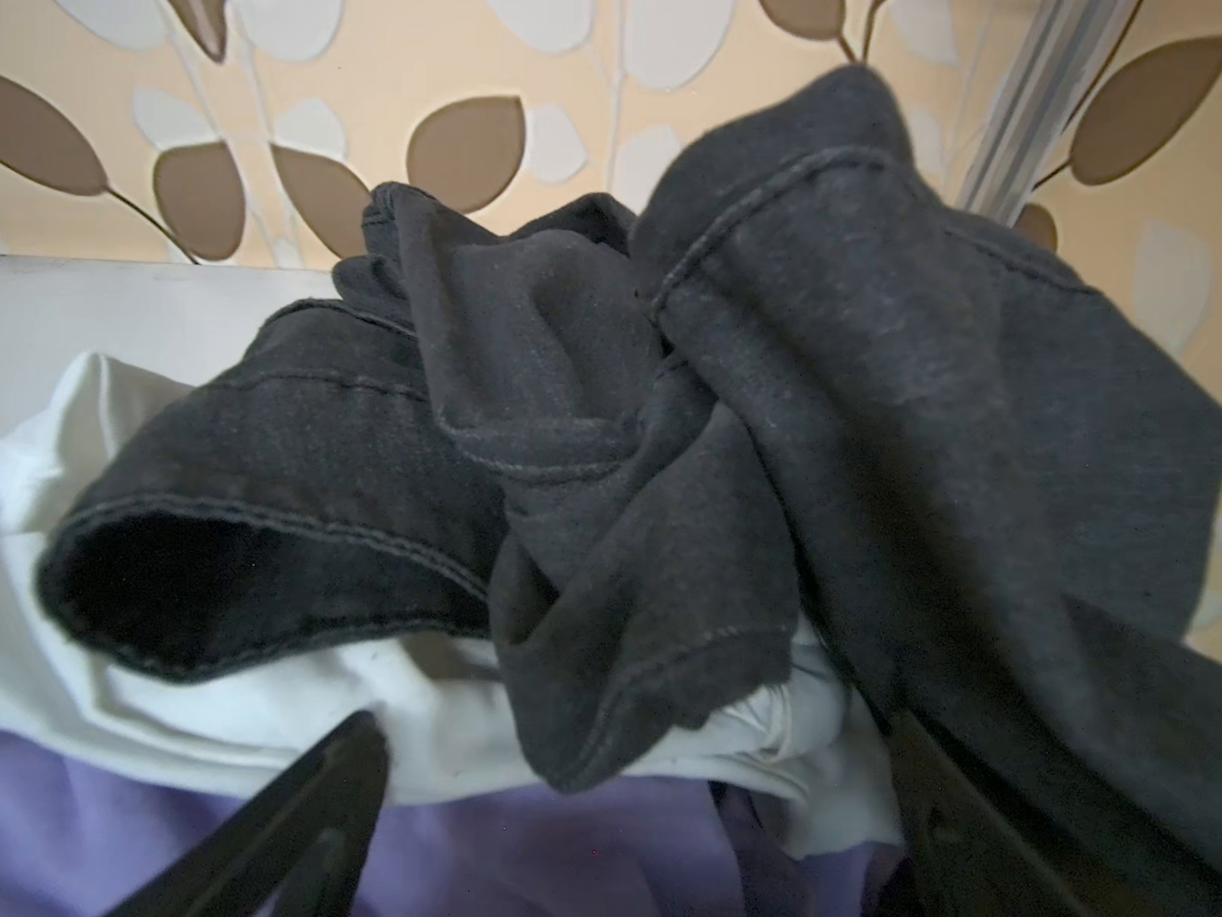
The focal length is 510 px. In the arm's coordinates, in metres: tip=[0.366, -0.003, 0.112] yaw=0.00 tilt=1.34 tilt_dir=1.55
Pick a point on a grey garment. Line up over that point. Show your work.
Grey garment: at (996, 453)
Where the gripper would land: (630, 740)
Error right in the picture ≈ 0.047 m
Error up in the picture ≈ 0.015 m
Picture right, in the arm's axes = (cos(yaw), sin(yaw)) = (cos(0.00), sin(0.00)) = (1.000, 0.000)
Picture up, in the arm's axes = (-sin(yaw), cos(yaw)) = (0.000, 1.000)
Move = error right × picture right + error up × picture up = 0.047 × (1.000, 0.000) + 0.015 × (0.000, 1.000) = (0.047, 0.015) m
New position = tip + move = (0.366, -0.003) + (0.047, 0.015) = (0.413, 0.012) m
Distance to move = √(0.047² + 0.015²) = 0.049 m
Already lined up (within 0.02 m)? 0.049 ≥ 0.02, so no
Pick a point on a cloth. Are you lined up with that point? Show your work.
Cloth: at (43, 845)
Where the gripper would land: (630, 740)
Error right in the picture ≈ -0.115 m
Error up in the picture ≈ -0.008 m
Picture right, in the arm's axes = (cos(yaw), sin(yaw)) = (cos(0.00), sin(0.00)) = (1.000, 0.000)
Picture up, in the arm's axes = (-sin(yaw), cos(yaw)) = (0.000, 1.000)
Move = error right × picture right + error up × picture up = -0.115 × (1.000, 0.000) + (-0.008) × (0.000, 1.000) = (-0.115, -0.008) m
New position = tip + move = (0.366, -0.003) + (-0.115, -0.008) = (0.251, -0.011) m
Distance to move = √((-0.115)² + (-0.008)²) = 0.115 m
Lined up (within 0.02 m)? 0.115 ≥ 0.02, so no
